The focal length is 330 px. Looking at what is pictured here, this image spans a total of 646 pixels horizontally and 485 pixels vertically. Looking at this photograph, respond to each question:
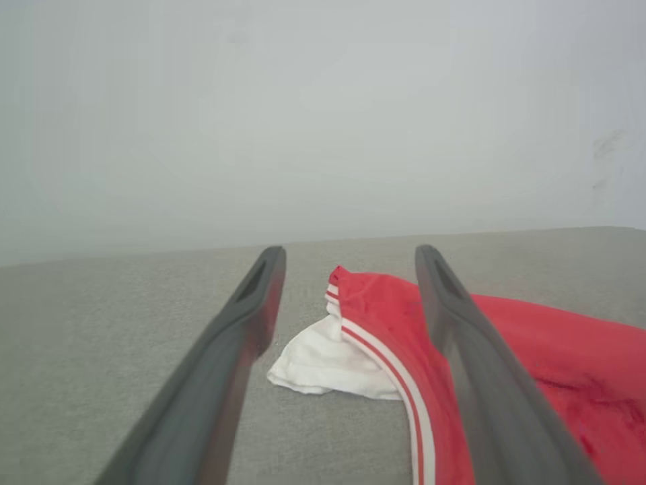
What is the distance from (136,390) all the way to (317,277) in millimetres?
193

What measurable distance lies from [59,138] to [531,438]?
65.1 centimetres

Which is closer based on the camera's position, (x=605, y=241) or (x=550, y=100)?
(x=605, y=241)

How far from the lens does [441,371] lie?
0.739 feet

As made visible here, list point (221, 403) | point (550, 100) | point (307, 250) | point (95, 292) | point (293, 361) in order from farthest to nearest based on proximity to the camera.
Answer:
point (550, 100)
point (307, 250)
point (95, 292)
point (293, 361)
point (221, 403)

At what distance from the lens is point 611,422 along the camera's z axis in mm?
170

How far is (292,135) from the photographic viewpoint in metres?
0.543

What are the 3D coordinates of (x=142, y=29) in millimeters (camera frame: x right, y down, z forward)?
(-246, -290, 456)

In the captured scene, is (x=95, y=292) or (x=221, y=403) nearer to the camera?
(x=221, y=403)

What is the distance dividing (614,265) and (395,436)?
0.403 meters

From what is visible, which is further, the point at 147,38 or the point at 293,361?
the point at 147,38

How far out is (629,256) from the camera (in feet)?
1.379

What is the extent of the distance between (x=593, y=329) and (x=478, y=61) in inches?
19.33

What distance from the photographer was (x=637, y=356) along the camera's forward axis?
17.5cm

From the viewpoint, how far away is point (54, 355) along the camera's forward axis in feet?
0.947

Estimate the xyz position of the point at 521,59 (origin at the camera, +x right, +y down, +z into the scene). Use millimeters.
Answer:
(345, -321, 523)

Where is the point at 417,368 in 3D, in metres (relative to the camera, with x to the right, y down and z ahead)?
(0.068, 0.092, 0.234)

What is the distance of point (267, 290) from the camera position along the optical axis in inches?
3.32

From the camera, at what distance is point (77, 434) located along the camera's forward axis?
228 mm

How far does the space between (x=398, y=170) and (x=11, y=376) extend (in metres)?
0.551

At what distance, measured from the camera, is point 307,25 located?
1.551 feet

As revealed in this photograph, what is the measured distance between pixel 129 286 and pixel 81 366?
113 mm

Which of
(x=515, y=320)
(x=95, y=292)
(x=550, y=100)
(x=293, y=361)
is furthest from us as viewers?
(x=550, y=100)
